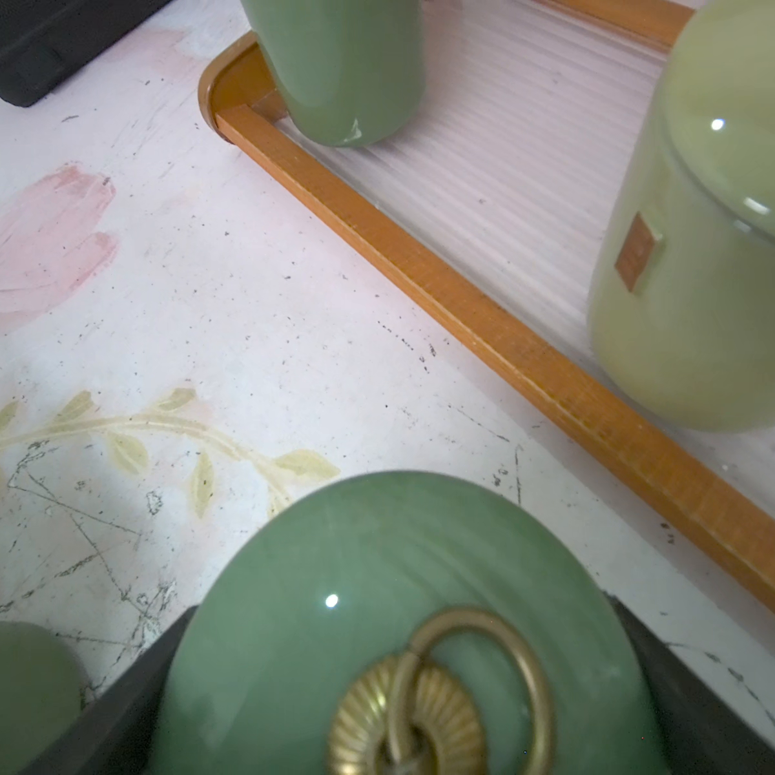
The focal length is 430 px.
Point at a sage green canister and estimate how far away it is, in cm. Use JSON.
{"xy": [345, 55], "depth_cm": 17.7}
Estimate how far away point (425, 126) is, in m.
0.231
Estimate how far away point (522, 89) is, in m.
0.224
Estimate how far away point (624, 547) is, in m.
0.149
